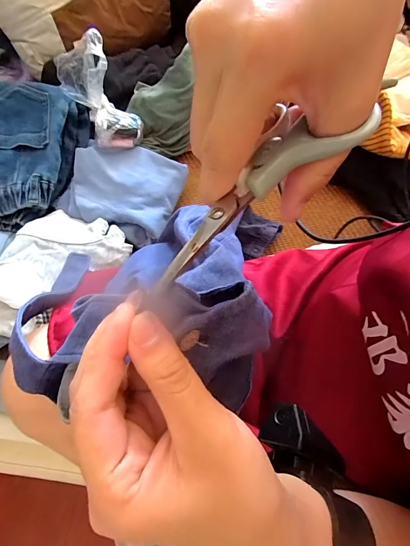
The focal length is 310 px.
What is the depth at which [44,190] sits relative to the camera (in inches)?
17.88

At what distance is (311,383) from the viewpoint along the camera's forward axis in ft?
1.089

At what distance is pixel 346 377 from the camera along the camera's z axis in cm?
30.7

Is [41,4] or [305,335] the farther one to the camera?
[41,4]

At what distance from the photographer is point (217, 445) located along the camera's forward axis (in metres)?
0.119

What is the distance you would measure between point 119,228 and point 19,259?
14.1 cm

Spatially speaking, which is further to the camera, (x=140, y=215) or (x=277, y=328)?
(x=140, y=215)

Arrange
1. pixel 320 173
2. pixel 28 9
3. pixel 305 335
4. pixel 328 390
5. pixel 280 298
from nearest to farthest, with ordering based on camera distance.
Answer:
pixel 320 173, pixel 328 390, pixel 305 335, pixel 280 298, pixel 28 9

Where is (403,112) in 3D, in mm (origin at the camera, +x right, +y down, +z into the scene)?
(343, -278, 567)

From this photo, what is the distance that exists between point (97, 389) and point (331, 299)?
276 millimetres

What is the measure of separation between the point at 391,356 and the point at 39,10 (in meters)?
0.636

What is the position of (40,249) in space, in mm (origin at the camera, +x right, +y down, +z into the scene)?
(-223, -32, 417)

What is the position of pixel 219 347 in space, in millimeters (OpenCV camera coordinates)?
(7, 36, 152)

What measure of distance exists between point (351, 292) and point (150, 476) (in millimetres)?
266

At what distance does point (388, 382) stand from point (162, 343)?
0.210 metres

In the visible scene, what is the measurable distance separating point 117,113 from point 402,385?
49.4 centimetres

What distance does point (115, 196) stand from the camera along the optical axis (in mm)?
470

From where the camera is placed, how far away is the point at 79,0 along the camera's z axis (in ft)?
1.559

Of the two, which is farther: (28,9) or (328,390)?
(28,9)

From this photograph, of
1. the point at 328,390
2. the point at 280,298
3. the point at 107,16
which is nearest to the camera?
the point at 328,390

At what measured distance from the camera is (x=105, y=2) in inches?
19.94

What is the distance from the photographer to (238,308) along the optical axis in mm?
149

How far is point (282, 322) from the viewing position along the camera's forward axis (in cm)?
36.3
